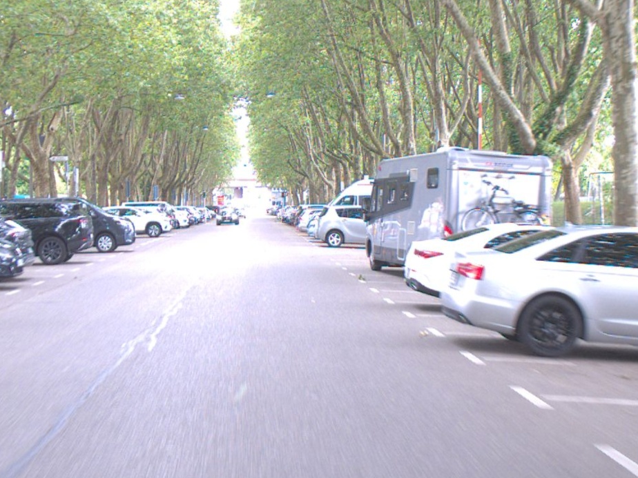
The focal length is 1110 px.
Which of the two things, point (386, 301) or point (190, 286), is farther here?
point (190, 286)

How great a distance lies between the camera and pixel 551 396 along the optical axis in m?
9.41

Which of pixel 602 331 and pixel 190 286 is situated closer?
pixel 602 331

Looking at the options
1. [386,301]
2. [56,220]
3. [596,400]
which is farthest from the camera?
[56,220]

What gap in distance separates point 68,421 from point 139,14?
1526 inches

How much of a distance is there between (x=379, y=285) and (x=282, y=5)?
106ft

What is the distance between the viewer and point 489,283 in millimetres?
12496

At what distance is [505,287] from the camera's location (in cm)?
1245

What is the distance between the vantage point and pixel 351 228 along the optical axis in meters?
43.6

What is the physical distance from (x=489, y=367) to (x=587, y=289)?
1.87m

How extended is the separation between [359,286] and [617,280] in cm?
1063

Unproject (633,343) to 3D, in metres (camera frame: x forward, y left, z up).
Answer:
(12.48, -3.48, -1.09)

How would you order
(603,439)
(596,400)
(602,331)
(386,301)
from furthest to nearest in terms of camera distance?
(386,301), (602,331), (596,400), (603,439)

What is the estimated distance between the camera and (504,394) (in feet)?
31.4

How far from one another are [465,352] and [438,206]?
38.7ft

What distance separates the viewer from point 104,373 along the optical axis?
10396 mm

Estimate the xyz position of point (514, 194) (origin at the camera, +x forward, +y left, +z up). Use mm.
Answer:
(23377, -4074, 884)

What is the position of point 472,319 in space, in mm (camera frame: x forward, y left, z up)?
(12599, -1723, -859)

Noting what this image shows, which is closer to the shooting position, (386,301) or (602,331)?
(602,331)

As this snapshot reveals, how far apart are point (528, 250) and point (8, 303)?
1002cm

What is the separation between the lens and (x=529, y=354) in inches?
493

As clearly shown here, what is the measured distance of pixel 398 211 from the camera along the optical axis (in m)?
26.8

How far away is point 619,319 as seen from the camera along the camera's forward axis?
1249 centimetres
